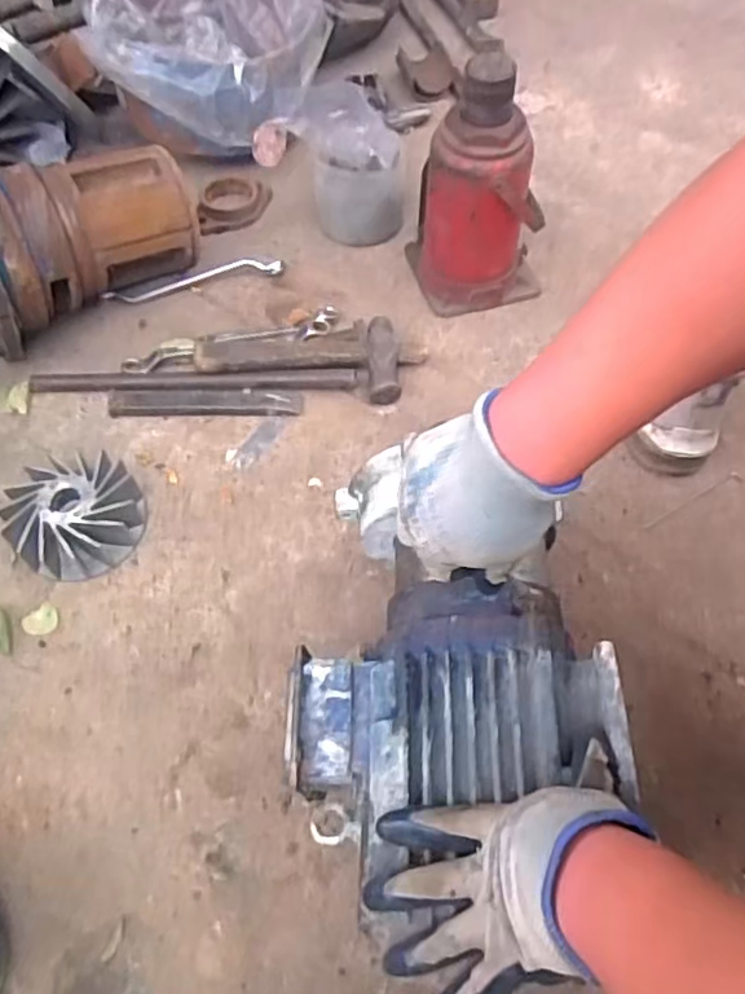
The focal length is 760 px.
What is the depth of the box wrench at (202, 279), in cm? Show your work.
Opposite edges: (103, 298), (283, 263)
True size across the view ~ 23.7 cm
Size in pixels = sqrt((283 - 103)**2 + (298 - 263)**2) = 183 px
Distance from the camera = focal length * true size / size in pixels = 760 * 23.7 / 183 = 98.4 cm
